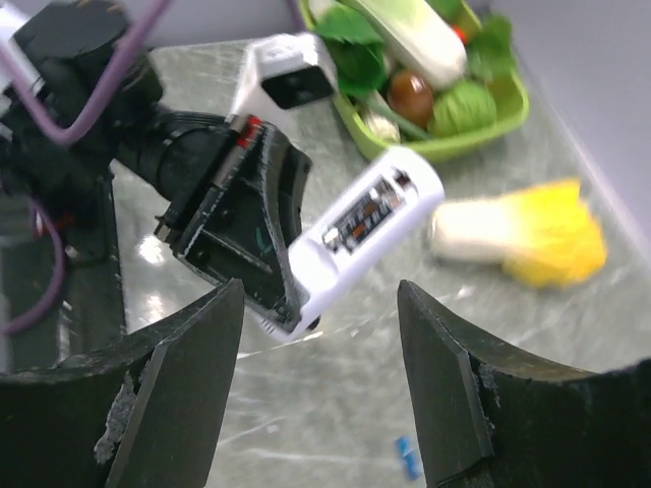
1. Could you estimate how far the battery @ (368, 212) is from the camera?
0.235 meters
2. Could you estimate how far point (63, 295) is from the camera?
0.459 meters
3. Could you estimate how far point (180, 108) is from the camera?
0.598 meters
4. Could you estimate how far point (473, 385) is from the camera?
0.068 meters
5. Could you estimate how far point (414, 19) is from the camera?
0.521 meters
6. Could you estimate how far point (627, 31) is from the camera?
0.574 meters
